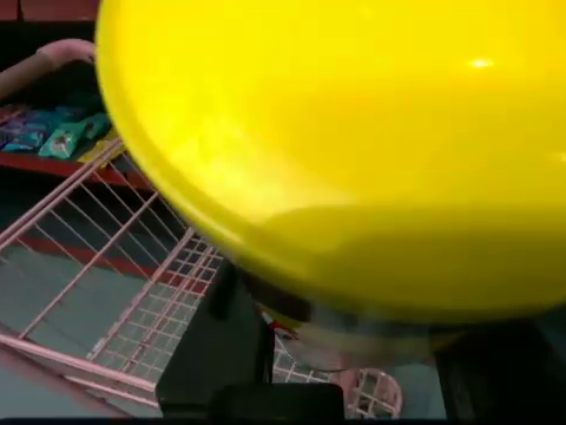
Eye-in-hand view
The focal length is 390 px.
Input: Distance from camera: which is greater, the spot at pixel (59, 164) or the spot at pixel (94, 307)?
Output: The spot at pixel (94, 307)
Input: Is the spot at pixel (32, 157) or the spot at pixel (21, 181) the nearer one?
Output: The spot at pixel (32, 157)
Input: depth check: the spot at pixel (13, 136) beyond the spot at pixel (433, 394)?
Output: Yes
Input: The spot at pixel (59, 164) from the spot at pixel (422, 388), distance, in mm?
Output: Approx. 1151mm
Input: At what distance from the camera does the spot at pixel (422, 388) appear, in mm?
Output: Approx. 933mm
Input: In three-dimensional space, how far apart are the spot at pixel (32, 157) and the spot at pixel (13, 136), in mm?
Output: Approx. 148mm
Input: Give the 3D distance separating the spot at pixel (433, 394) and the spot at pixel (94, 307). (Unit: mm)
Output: Approx. 1090mm
